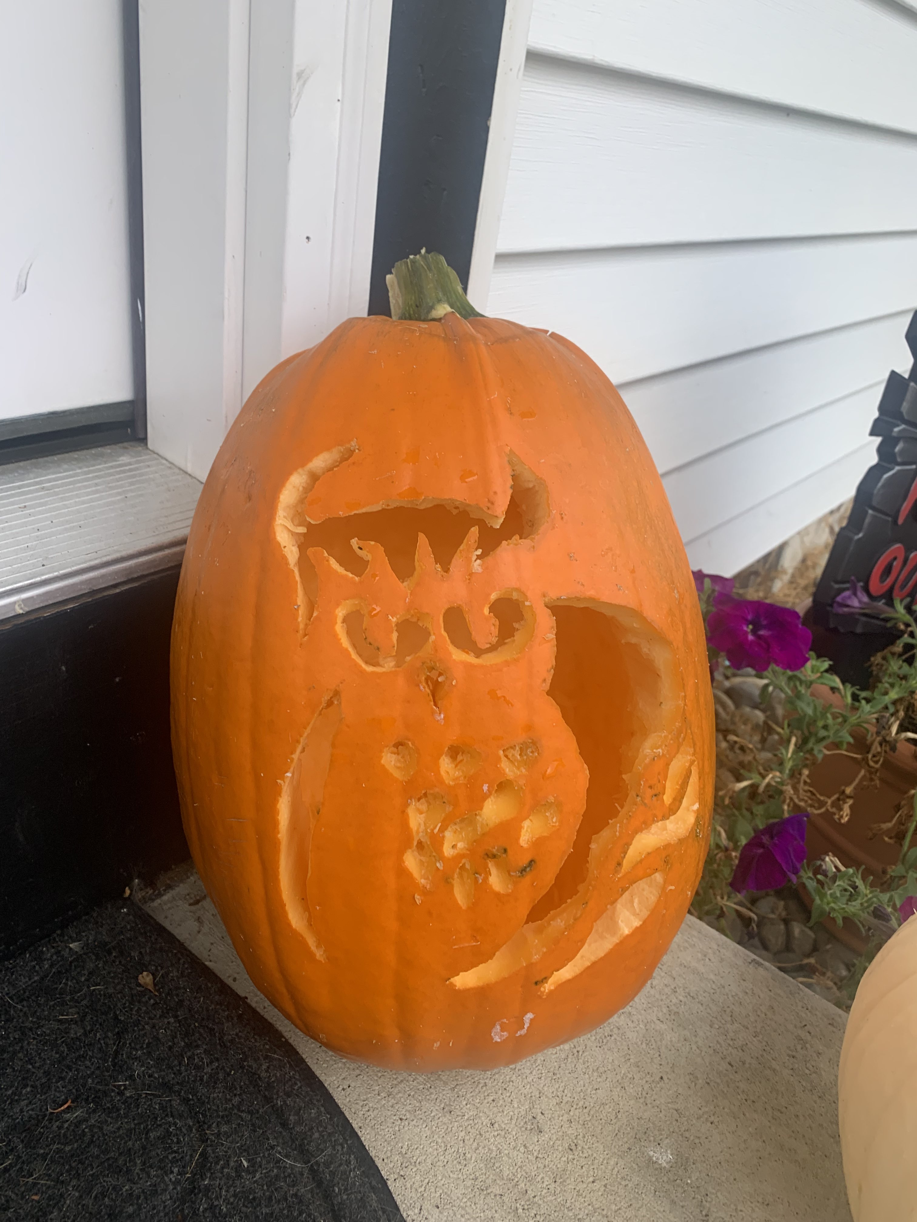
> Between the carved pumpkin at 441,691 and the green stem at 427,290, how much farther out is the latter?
approximately 7.2 cm
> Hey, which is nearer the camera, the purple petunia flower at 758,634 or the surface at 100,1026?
the surface at 100,1026
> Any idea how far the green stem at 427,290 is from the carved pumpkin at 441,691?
approximately 20.5 cm
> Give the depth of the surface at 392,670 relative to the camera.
approximately 43.9 cm
